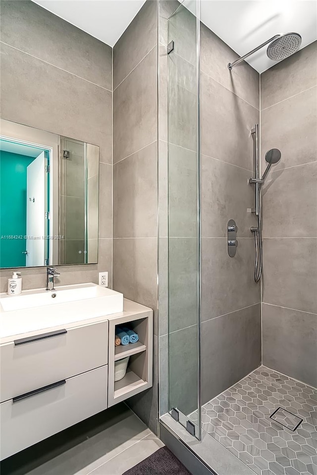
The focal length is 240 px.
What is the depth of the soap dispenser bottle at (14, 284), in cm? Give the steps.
Opposite edges: (14, 271), (14, 295)
True span ≈ 13.1 cm
Span in the image = 295 - 271 = 24 px
Distance = focal length * true span / span in the image = 240 * 13.1 / 24 = 131.0 cm
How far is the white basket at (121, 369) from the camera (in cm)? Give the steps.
Opposite edges: (129, 356), (114, 381)
True span ≈ 16.7 cm
Span in the image = sqrt((129 - 114)^2 + (381 - 356)^2) = 29 px
Distance = focal length * true span / span in the image = 240 * 16.7 / 29 = 138.2 cm
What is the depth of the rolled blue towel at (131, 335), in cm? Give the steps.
Opposite edges: (125, 327), (132, 343)
True span ≈ 10.9 cm
Span in the image = sqrt((132 - 125)^2 + (343 - 327)^2) = 17 px
Distance = focal length * true span / span in the image = 240 * 10.9 / 17 = 153.9 cm
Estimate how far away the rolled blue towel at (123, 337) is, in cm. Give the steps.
Opposite edges: (116, 327), (128, 344)
True span ≈ 12.1 cm
Span in the image = sqrt((128 - 116)^2 + (344 - 327)^2) = 21 px
Distance = focal length * true span / span in the image = 240 * 12.1 / 21 = 138.3 cm
